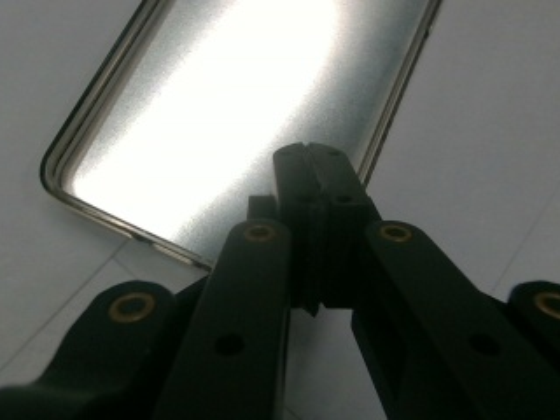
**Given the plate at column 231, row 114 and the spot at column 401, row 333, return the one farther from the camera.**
the plate at column 231, row 114

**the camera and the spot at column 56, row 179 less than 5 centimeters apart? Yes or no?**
no

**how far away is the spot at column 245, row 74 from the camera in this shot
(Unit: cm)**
11.7 centimeters

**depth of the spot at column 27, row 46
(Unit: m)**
0.107 meters

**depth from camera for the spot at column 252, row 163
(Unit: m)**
0.112 meters

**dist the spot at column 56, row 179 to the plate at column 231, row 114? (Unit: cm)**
5.1 centimeters

